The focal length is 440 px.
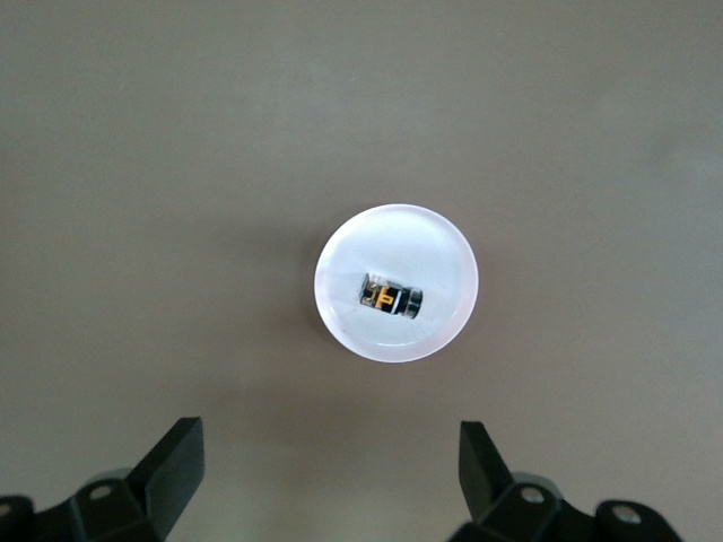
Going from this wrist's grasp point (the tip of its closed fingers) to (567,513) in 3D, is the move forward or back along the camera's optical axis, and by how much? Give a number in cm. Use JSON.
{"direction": "back", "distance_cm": 6.0}

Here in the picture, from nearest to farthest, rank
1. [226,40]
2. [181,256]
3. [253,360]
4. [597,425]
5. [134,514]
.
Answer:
[134,514], [226,40], [181,256], [253,360], [597,425]

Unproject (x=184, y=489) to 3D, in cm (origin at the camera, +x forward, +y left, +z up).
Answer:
(13.5, 5.6, -6.8)

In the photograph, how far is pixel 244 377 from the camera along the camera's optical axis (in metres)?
0.529

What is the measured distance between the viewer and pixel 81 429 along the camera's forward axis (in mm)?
537

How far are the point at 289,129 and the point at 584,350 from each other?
437 mm

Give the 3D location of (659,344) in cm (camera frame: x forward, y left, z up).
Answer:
(53.9, -36.7, -9.0)

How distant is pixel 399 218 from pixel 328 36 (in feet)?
0.659

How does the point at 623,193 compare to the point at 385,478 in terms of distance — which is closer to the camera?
the point at 623,193

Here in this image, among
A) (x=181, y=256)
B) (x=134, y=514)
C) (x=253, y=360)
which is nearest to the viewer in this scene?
(x=134, y=514)

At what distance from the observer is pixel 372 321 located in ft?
1.693

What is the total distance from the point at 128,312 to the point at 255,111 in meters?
0.273

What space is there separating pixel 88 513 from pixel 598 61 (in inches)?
21.75

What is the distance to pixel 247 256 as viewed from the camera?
49.5cm

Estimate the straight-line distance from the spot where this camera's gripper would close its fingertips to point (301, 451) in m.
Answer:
0.432

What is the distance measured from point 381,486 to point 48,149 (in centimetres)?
55.7

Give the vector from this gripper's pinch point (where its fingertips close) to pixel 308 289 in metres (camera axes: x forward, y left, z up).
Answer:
(0.343, 0.053, 0.040)

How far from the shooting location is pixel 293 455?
0.556m

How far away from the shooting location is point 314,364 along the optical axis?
1.735 feet

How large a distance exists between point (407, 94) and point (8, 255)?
0.475m

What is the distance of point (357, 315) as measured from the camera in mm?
513

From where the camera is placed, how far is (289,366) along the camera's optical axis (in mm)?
528

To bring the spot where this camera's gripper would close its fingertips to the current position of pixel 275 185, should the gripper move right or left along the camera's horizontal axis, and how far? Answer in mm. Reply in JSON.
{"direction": "left", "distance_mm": 87}

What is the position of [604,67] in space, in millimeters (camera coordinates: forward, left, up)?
(461, -256, 219)

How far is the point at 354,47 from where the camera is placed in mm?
448

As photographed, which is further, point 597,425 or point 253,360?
point 597,425

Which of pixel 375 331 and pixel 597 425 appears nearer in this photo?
pixel 375 331
